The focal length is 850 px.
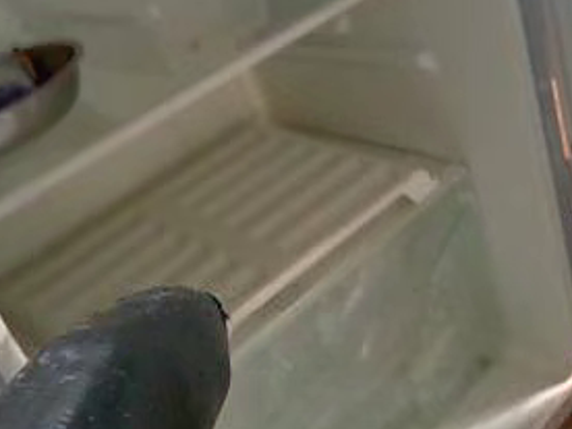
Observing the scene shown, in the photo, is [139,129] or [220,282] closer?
[139,129]

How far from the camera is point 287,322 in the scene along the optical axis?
649 millimetres

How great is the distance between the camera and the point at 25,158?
568 mm

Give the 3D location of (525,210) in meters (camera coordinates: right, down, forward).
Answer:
(0.210, -0.005, 0.715)

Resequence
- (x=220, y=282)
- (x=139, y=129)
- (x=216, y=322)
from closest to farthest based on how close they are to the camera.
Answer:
(x=216, y=322)
(x=139, y=129)
(x=220, y=282)

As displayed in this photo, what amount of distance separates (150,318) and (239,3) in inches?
21.81

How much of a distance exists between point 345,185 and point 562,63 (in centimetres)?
21.8

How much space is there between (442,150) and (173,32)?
27.4 cm

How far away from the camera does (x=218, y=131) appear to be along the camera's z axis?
2.924 feet

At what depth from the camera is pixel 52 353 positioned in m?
0.079

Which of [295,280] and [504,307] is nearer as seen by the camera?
[295,280]

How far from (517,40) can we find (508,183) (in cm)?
14.0

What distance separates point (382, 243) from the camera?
2.272 ft

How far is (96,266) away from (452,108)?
1.088 ft

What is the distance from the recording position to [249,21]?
0.625 meters

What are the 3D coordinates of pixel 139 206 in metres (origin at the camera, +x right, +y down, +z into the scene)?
(-0.131, -0.007, 0.816)

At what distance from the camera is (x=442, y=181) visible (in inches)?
28.33

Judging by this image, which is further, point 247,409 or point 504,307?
point 504,307

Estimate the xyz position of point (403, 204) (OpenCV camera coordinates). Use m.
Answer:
(0.100, -0.009, 0.704)

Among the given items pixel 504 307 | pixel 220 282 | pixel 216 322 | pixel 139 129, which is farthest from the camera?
pixel 504 307

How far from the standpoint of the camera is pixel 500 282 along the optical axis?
0.796 m

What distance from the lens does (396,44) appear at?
71.4 cm

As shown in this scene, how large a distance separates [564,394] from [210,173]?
404 mm
